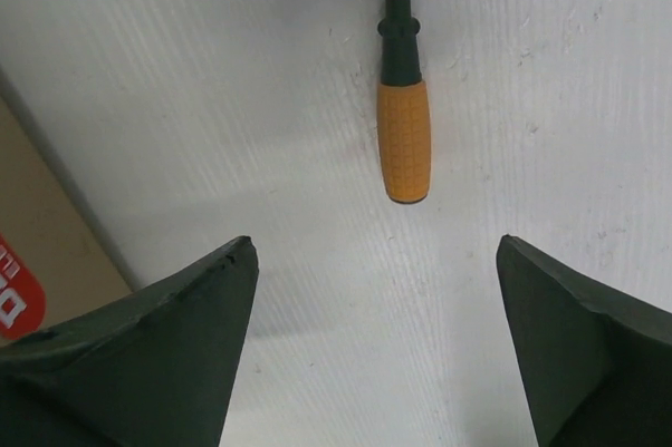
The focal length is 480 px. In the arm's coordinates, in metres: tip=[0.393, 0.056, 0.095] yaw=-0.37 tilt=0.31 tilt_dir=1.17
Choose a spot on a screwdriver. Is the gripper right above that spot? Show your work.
Screwdriver: pixel (403, 89)
Spot straight below the gripper: (377, 146)
Gap right in the image ≈ 0.010 m
Gap up in the image ≈ 0.026 m
Image right, in the arm's axes = (cos(yaw), sin(yaw)) = (cos(-0.37), sin(-0.37)) = (0.932, -0.362)
Image up, in the arm's axes = (-sin(yaw), cos(yaw)) = (0.362, 0.932)
Move = gap right × image right + gap up × image up = 0.010 × (0.932, -0.362) + 0.026 × (0.362, 0.932) = (0.019, 0.021) m
Goal = tip + move = (0.393, 0.056) + (0.019, 0.021) = (0.412, 0.077) m
Length of the move = √(0.019² + 0.021²) = 0.028 m
Lined up (within 0.02 m)? 0.028 ≥ 0.02, so no
